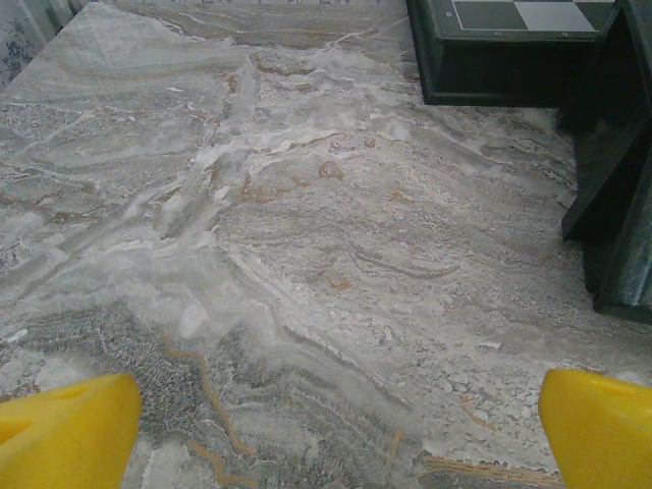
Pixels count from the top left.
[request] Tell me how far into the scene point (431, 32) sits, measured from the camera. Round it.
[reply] 26cm
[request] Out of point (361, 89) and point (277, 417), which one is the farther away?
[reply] point (361, 89)
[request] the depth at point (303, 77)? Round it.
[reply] 29cm
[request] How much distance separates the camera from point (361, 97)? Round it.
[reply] 27cm
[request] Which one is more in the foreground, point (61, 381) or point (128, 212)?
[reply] point (61, 381)
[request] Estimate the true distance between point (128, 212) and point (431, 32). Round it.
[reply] 22cm
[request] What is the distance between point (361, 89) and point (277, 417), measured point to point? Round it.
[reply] 22cm
